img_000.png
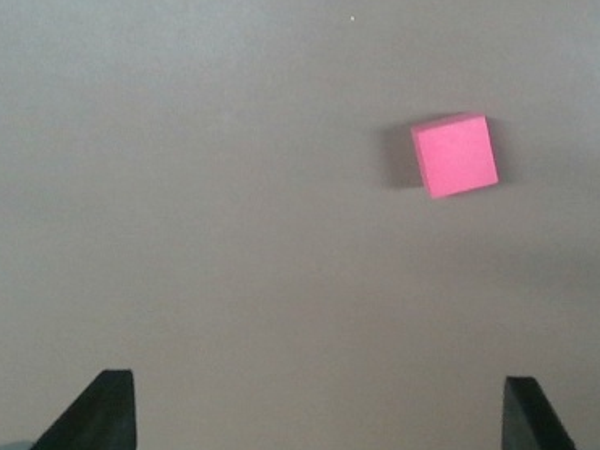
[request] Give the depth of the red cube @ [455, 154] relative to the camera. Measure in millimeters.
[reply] 526mm.
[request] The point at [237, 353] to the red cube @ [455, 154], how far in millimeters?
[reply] 296mm.
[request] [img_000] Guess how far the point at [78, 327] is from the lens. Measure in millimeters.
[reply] 656mm.
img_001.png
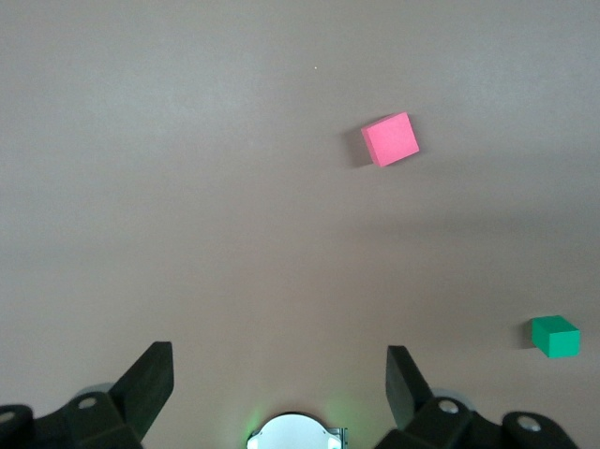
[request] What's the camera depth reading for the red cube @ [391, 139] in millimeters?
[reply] 517mm.
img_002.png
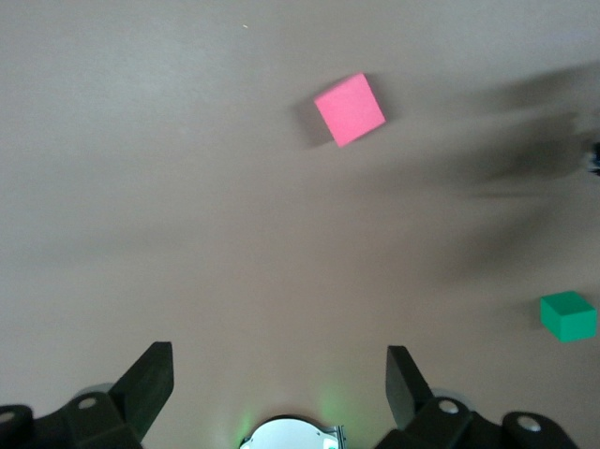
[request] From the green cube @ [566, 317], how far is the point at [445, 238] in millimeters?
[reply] 205mm.
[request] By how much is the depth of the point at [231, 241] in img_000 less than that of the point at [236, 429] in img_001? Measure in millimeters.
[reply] 109mm.
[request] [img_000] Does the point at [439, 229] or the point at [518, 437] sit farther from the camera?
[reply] The point at [439, 229].
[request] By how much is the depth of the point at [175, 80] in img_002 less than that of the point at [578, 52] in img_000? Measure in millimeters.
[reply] 101mm.
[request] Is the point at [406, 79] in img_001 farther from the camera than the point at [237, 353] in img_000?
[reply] No.
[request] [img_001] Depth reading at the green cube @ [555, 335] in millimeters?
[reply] 600mm.
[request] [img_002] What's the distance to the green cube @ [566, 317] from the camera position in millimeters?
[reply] 515mm.
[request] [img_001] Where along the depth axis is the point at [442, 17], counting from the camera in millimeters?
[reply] 522mm.
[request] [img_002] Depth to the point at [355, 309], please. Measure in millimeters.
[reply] 574mm.
